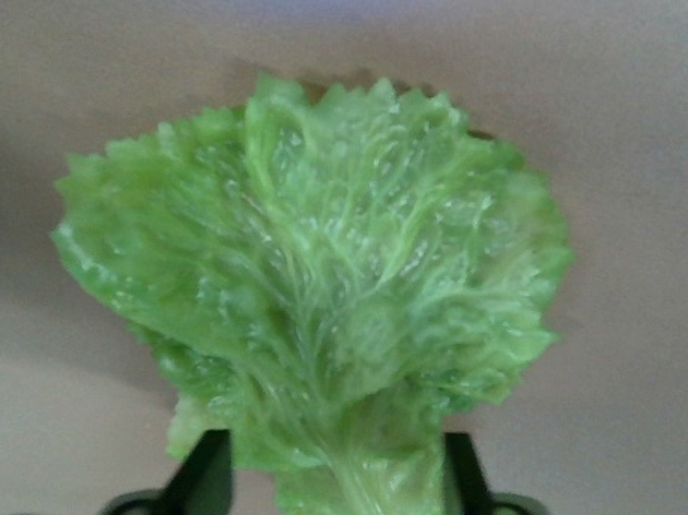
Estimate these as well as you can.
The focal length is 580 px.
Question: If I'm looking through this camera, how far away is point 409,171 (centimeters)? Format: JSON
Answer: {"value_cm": 12.7}

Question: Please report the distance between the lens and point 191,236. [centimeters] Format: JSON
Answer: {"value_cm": 13.3}

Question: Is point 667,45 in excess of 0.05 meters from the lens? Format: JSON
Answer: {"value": true}

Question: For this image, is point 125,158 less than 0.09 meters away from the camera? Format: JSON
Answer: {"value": false}

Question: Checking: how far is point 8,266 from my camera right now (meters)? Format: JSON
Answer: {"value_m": 0.168}

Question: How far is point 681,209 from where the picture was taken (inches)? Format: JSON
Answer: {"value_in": 5.1}

